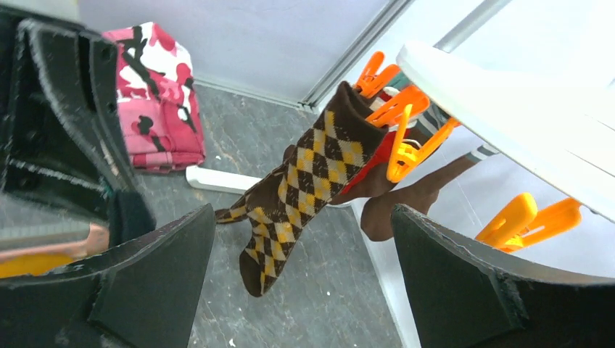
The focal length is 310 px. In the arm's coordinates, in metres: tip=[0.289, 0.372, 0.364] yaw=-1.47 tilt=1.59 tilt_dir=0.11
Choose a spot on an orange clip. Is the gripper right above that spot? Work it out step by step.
Orange clip: at (372, 81)
Where the gripper would land: (129, 345)
Offset right in the picture ≈ 0.082 m
Offset up in the picture ≈ 0.183 m
Picture right, in the arm's axes = (cos(yaw), sin(yaw)) = (cos(-1.47), sin(-1.47)) = (0.101, -0.995)
Picture up, in the arm's axes = (-sin(yaw), cos(yaw)) = (0.995, 0.101)
Move = offset right × picture right + offset up × picture up = 0.082 × (0.101, -0.995) + 0.183 × (0.995, 0.101) = (0.190, -0.063) m
New position = tip + move = (0.289, 0.372) + (0.190, -0.063) = (0.479, 0.309) m
Length of the move = √(0.190² + (-0.063)²) = 0.200 m
Lined up (within 0.02 m)? 0.200 ≥ 0.02, so no
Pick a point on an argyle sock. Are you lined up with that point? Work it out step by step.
Argyle sock: at (333, 148)
Where the gripper would land: (129, 345)
Offset right in the picture ≈ 0.073 m
Offset up in the picture ≈ 0.128 m
Picture right, in the arm's axes = (cos(yaw), sin(yaw)) = (cos(-1.47), sin(-1.47)) = (0.101, -0.995)
Picture up, in the arm's axes = (-sin(yaw), cos(yaw)) = (0.995, 0.101)
Move = offset right × picture right + offset up × picture up = 0.073 × (0.101, -0.995) + 0.128 × (0.995, 0.101) = (0.135, -0.060) m
New position = tip + move = (0.289, 0.372) + (0.135, -0.060) = (0.424, 0.312) m
Length of the move = √(0.135² + (-0.060)²) = 0.148 m
Lined up (within 0.02 m)? 0.148 ≥ 0.02, so no
